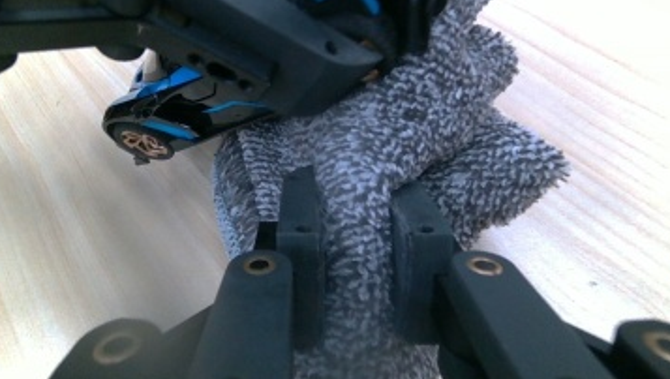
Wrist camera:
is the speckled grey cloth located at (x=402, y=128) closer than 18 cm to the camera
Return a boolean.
true
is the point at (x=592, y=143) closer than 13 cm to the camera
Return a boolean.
false
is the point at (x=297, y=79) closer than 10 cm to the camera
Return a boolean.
true
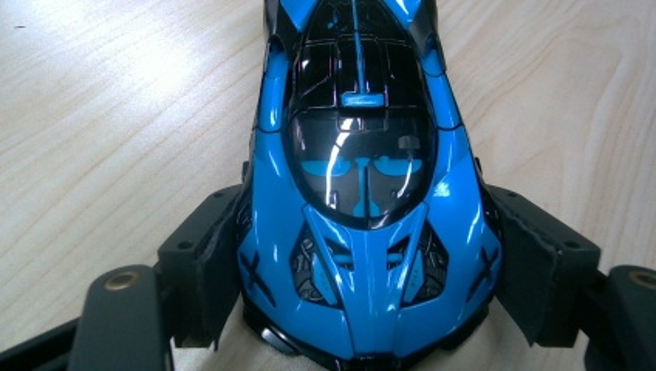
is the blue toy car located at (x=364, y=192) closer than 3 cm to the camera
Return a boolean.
false
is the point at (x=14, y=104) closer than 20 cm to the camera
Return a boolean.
true
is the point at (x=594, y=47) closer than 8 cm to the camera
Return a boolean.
false
